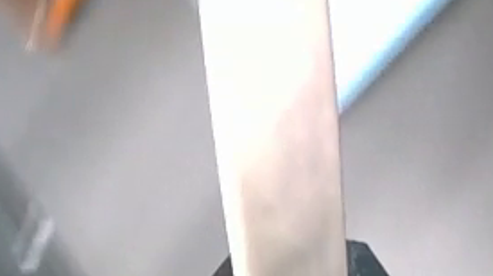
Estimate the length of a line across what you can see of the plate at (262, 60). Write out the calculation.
Actual span ~ 1.4 cm
Opposite edges: (212, 117), (335, 105)
Span in the image = sqrt((335 - 212)**2 + (117 - 105)**2) = 124 px
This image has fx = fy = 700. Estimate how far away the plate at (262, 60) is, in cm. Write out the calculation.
Distance = focal length * actual span / span in the image = 700 * 1.4 / 124 = 7.9 cm
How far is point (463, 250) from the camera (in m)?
0.439
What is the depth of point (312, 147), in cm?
8.1
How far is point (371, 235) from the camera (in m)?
0.471
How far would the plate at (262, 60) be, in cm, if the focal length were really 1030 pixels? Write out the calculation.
Distance = focal length * actual span / span in the image = 1030 * 1.4 / 124 = 11.6 cm
